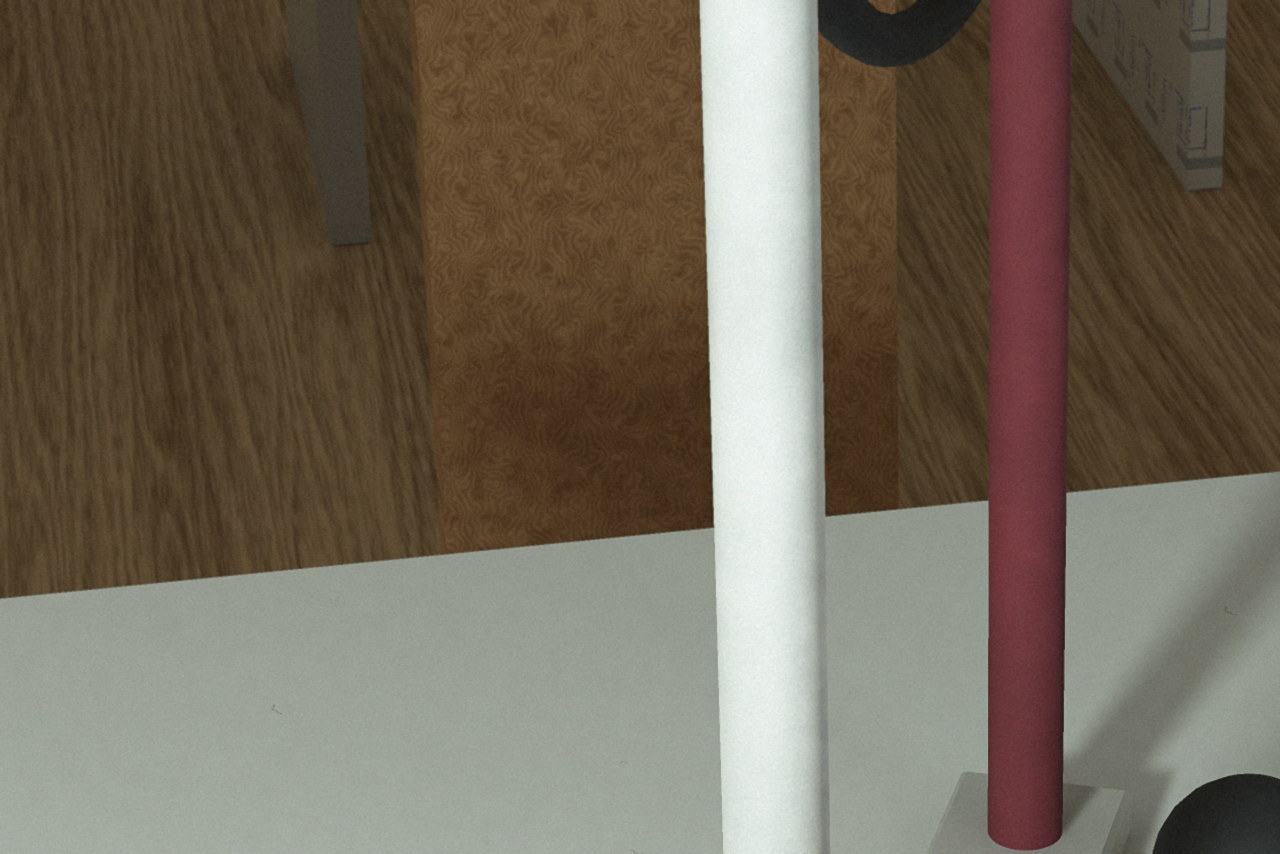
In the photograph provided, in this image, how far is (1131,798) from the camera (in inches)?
52.68

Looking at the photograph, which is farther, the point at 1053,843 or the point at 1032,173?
the point at 1053,843

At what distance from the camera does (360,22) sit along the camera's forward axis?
436.8cm

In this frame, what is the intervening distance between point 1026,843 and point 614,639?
0.206m

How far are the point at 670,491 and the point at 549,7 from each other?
320 millimetres

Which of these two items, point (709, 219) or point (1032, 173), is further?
point (1032, 173)

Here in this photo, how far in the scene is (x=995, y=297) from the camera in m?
1.235

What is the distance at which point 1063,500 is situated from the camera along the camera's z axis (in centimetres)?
126.3

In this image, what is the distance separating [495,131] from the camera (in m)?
2.522

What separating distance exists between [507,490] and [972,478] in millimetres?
877

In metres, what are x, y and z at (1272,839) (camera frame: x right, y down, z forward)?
(0.178, 0.116, 1.242)

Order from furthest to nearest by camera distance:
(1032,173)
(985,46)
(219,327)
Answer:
(985,46) → (219,327) → (1032,173)

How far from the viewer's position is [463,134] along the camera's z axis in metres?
2.520

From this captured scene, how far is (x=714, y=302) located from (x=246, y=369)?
273.5 cm

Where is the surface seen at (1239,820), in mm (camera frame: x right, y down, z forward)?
(170, 111, 1246)

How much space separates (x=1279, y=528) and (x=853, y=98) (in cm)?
105.8

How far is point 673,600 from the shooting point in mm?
1486

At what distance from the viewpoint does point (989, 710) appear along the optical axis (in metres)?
1.297

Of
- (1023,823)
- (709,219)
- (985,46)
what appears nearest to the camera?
(709,219)

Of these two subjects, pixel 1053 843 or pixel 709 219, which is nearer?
pixel 709 219

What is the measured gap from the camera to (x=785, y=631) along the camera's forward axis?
3.180ft

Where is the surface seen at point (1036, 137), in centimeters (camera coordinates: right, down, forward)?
(10.9, -7.9, 120.7)

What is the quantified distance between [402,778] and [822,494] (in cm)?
44.9
